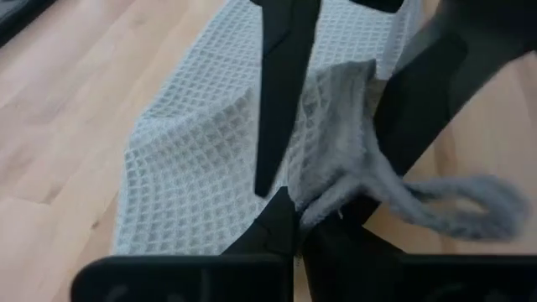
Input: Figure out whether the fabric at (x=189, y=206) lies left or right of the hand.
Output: Easy: left.
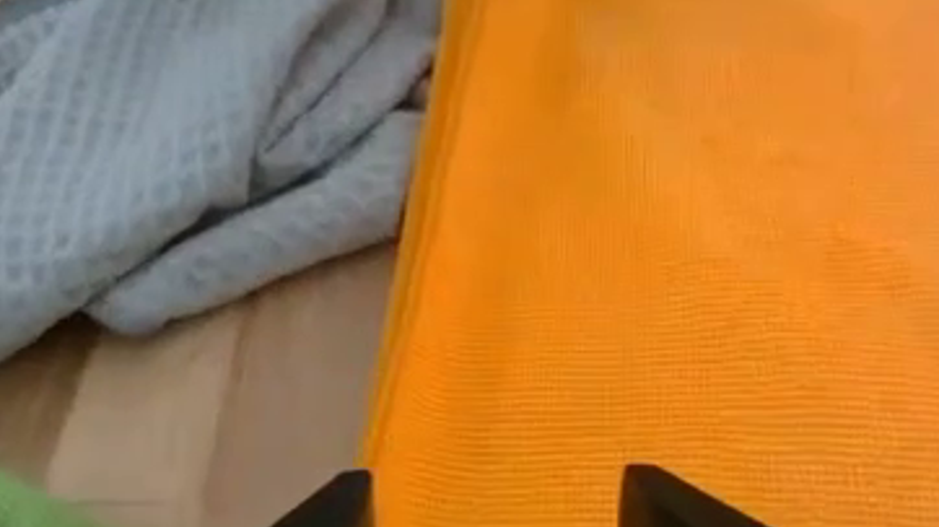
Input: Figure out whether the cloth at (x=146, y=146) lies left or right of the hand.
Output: Easy: left.
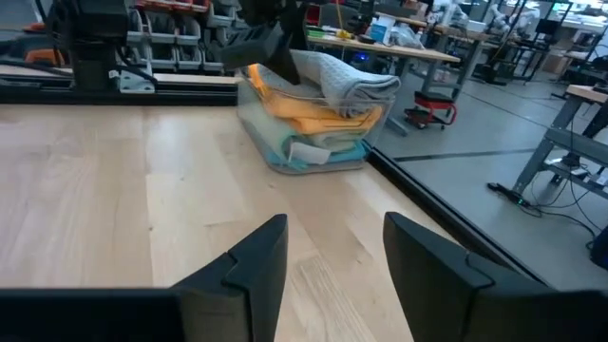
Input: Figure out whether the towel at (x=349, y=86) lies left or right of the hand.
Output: Easy: right.
